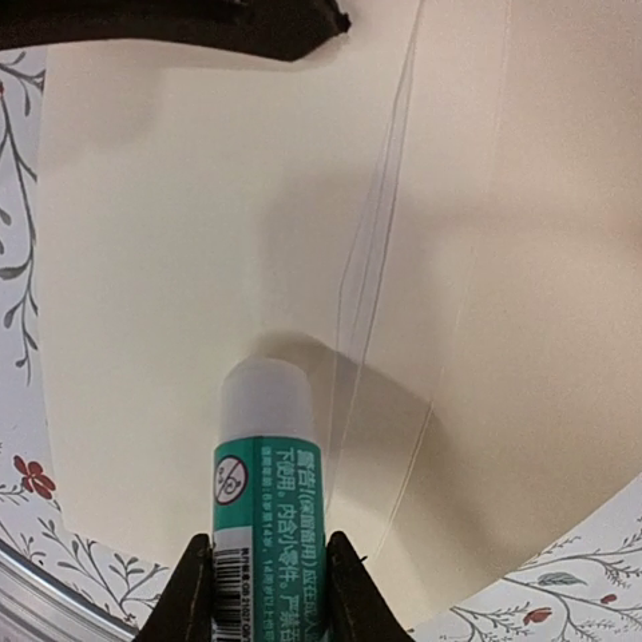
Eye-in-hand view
Q1. If this photo were printed as a transparency, would the cream envelope at 206,174 appear on the right or left when viewed face-up?
A) right
B) left
A1. B

Q2. Once the picture is rotated 180 degrees, which would have the larger top-origin y pixel value, the cream envelope at 206,174 or the small white cap at 266,395?
A) the small white cap
B) the cream envelope
A2. B

Q3. Which of the glue stick at 269,495 or the small white cap at 266,395 survives longer if the picture is cropped upward from its bottom?
A) the small white cap
B) the glue stick
A3. A

Q4. Where would you grab the cream envelope at 206,174, its left or right side, to pull it in toward the middle of the image?
A) left
B) right
A4. B

